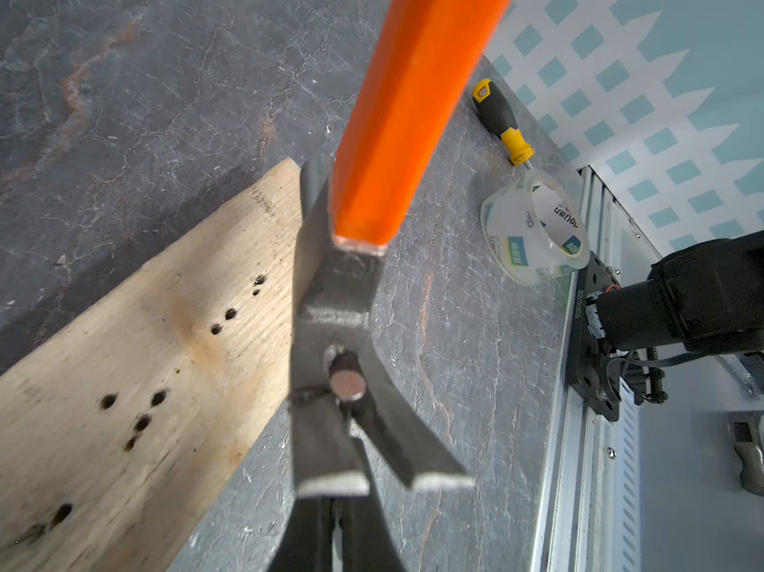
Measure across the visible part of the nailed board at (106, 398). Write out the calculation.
True span: about 7.9 cm
Edge pixels: (56, 334), (200, 518)
Span in pixels = sqrt((200 - 56)^2 + (518 - 334)^2) = 234 px
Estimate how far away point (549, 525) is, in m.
0.25
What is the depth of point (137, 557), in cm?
10.4
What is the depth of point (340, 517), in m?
0.07
